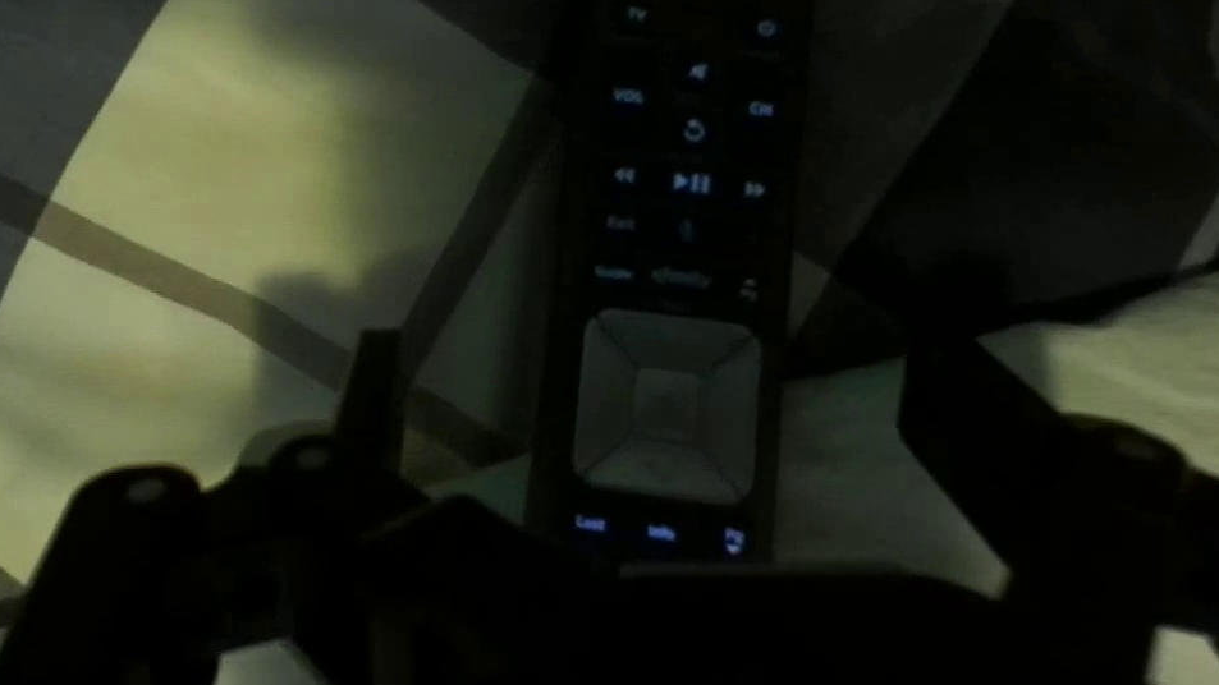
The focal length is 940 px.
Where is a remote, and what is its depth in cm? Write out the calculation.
Pixel: (676, 253)
Opposite edges: (558, 251), (790, 268)
Size in pixels = √((790 − 558)² + (268 − 251)²) = 233 px
Physical size ≈ 4.3 cm
Depth = focal length × physical size / size in pixels = 940 × 4.3 / 233 = 17.3 cm
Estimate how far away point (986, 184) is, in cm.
20.3
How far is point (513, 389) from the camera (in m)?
0.206
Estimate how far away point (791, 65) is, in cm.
17.5
